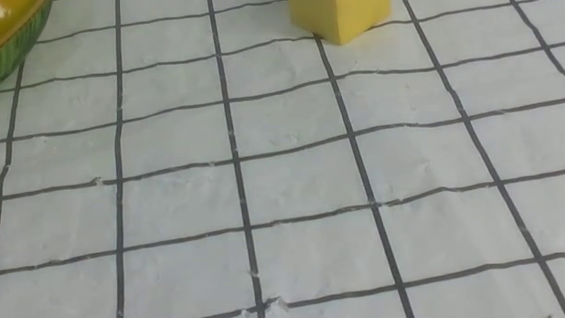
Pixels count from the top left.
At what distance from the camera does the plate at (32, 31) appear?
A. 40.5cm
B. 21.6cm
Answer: A
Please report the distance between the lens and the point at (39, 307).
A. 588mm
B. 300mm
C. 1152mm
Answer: B
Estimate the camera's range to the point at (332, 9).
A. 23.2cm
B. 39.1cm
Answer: B
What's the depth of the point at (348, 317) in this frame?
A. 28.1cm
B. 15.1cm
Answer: A
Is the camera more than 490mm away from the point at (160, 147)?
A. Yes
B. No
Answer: B
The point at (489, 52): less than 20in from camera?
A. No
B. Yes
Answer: B
